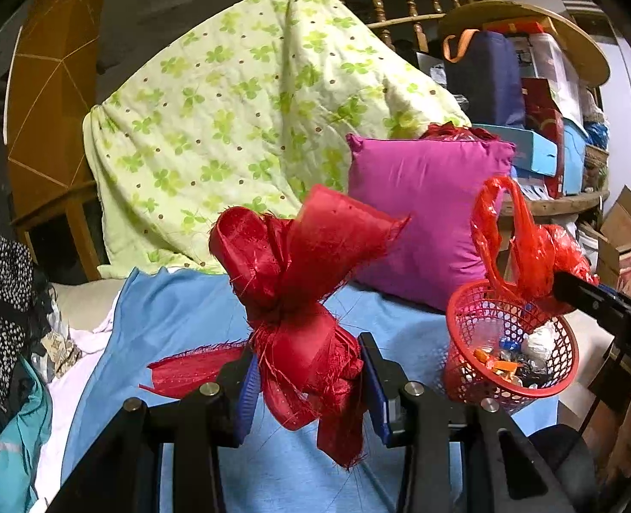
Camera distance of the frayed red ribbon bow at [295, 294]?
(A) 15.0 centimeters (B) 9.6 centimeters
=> (B)
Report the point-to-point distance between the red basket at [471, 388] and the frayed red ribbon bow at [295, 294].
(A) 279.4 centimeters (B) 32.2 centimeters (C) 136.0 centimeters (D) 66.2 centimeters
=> (B)
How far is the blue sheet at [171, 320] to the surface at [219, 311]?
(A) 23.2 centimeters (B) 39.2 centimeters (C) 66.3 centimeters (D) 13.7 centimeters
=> (D)
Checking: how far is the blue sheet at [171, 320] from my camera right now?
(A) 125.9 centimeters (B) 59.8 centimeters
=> (B)
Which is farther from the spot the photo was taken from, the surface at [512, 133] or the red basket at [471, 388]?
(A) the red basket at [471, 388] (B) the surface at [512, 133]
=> (B)
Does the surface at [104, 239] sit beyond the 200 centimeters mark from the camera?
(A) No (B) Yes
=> (A)
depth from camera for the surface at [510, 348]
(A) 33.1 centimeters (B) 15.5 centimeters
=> (A)
